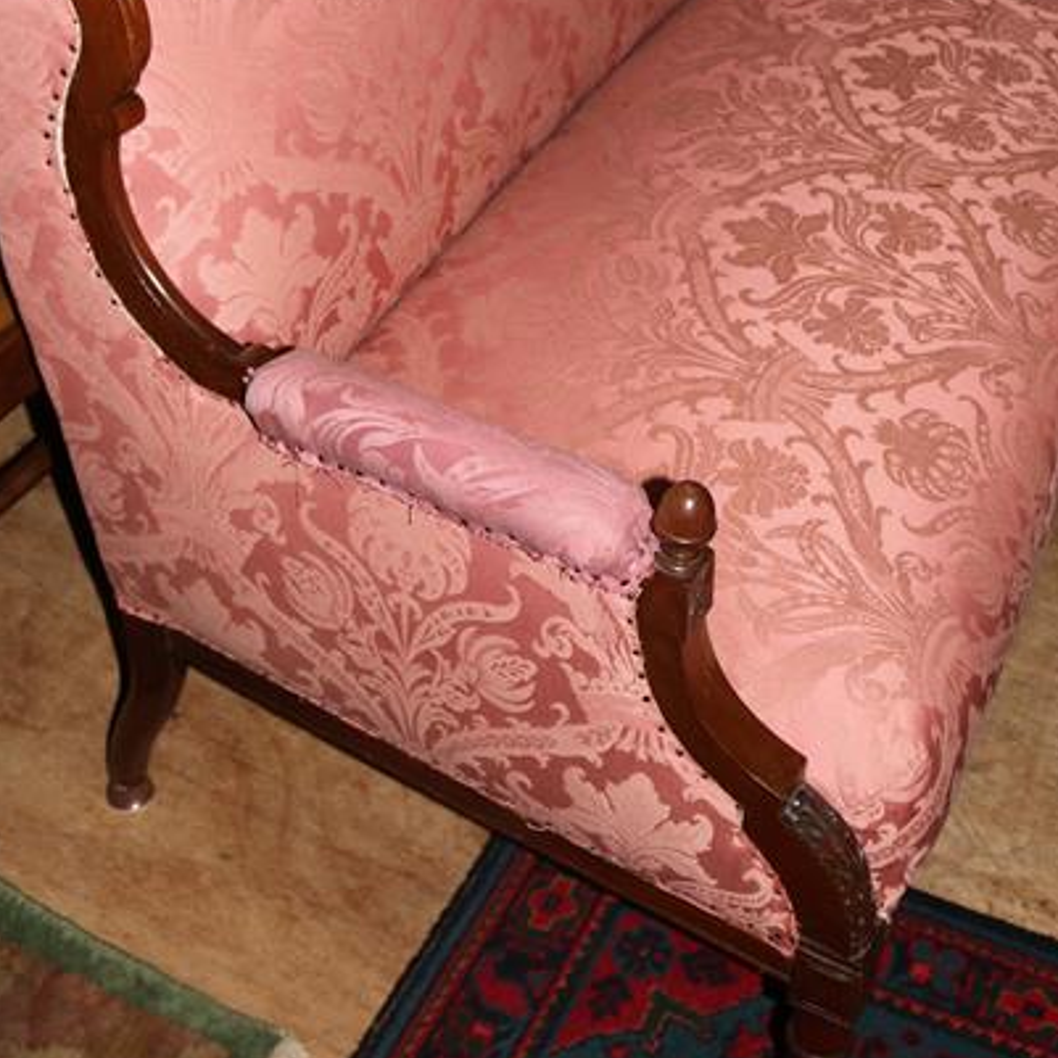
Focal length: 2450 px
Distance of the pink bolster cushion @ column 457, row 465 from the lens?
about 2.06 m

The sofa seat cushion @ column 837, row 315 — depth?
about 2.48 m

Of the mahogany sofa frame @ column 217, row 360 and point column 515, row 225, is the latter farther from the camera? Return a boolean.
true

